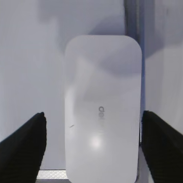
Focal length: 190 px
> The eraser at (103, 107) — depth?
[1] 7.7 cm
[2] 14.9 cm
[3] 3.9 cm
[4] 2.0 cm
[2]
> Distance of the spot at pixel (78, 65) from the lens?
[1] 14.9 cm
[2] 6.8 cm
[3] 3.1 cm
[1]
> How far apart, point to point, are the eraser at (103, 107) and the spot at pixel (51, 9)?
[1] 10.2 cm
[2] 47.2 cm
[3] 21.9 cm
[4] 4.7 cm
[1]
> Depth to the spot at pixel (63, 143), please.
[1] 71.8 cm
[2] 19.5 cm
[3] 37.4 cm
[2]
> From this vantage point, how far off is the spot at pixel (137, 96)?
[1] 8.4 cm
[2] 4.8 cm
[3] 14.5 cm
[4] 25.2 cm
[3]
